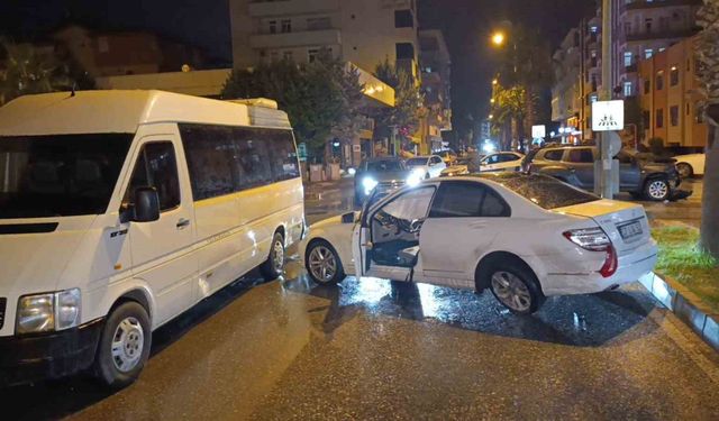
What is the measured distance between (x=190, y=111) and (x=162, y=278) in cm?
211

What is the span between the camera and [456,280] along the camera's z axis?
7566 mm

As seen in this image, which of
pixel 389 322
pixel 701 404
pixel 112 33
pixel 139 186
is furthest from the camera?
pixel 112 33

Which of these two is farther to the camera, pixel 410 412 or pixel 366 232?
pixel 366 232

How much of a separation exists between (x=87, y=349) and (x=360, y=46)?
66.2 meters

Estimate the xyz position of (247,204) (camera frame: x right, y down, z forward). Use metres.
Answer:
(-1.49, -0.07, 8.83)

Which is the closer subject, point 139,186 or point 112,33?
point 139,186

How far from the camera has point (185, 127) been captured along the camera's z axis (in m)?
7.28

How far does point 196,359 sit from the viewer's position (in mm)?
6266

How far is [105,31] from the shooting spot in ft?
204

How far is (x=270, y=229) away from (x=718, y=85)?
21.1 ft

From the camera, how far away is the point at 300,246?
9.57 meters

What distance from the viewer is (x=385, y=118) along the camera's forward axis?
198ft

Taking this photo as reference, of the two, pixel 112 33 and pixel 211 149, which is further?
pixel 112 33

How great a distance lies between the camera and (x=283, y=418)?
15.7 feet

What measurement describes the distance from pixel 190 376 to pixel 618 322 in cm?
430

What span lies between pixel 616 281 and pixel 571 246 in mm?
590

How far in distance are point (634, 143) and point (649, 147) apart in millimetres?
9108

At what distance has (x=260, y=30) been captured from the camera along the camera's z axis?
66.4 metres

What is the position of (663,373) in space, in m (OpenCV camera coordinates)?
(2.47, 1.33, 5.41)

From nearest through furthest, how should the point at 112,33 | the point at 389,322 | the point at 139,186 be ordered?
the point at 139,186 < the point at 389,322 < the point at 112,33

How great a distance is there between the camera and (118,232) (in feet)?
18.2

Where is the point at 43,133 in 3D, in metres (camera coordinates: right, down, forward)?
(-2.97, -0.73, 6.23)
